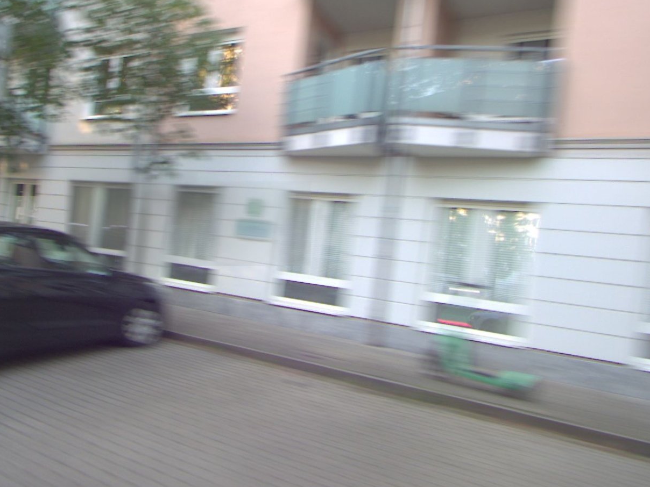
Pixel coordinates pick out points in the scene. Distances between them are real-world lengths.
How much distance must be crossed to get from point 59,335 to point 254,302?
453cm

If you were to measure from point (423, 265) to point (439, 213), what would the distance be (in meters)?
0.83

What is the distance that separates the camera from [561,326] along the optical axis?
24.7 feet

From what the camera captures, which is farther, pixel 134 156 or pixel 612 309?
pixel 134 156

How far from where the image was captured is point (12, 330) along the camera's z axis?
496cm

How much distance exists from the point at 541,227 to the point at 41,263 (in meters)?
6.49

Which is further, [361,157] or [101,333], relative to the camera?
[361,157]

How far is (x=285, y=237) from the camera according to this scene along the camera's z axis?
9785 millimetres

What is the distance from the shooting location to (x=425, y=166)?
8.55 metres

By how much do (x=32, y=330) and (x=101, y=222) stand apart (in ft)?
24.4

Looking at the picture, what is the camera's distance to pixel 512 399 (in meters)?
5.91

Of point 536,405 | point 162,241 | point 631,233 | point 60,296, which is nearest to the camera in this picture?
point 60,296

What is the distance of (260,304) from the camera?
9642mm

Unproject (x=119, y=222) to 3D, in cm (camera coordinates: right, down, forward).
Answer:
(-456, -46, 1148)

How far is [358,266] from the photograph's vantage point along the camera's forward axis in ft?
29.2

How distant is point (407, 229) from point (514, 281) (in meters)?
1.74

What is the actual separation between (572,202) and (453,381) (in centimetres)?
307

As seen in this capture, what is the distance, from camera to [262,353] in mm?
6859

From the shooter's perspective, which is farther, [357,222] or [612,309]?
[357,222]

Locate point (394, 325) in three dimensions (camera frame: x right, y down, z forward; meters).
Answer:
(1.10, 1.26, 8.55)

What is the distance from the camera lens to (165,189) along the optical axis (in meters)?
10.9

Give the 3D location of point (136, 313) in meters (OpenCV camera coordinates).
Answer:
(-2.43, 0.86, 6.61)

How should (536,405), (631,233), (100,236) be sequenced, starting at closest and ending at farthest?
(536,405), (631,233), (100,236)
